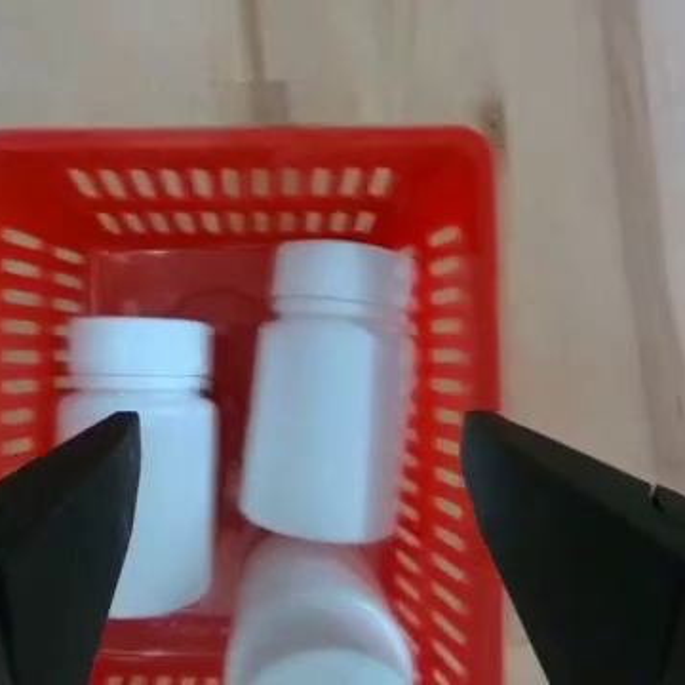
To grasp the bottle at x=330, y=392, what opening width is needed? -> 0.038m.
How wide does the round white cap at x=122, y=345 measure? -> 0.014m.
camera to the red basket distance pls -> 0.167m.
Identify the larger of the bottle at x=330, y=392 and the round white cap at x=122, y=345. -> The bottle.
